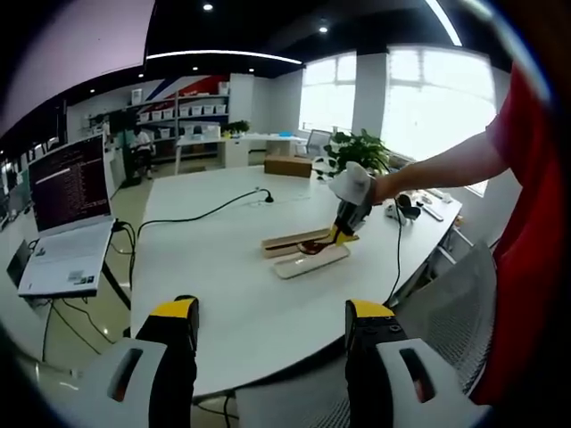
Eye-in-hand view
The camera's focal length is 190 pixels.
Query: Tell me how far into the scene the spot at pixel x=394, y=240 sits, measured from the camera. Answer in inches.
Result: About 24.2 inches
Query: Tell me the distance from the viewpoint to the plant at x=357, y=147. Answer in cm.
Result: About 106.3 centimetres
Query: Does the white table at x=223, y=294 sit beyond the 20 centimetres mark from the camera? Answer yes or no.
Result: Yes
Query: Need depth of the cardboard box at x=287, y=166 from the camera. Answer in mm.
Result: About 1173 millimetres
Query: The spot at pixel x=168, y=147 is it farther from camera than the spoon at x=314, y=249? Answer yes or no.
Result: Yes
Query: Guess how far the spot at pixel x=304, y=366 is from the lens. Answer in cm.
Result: About 25.6 centimetres
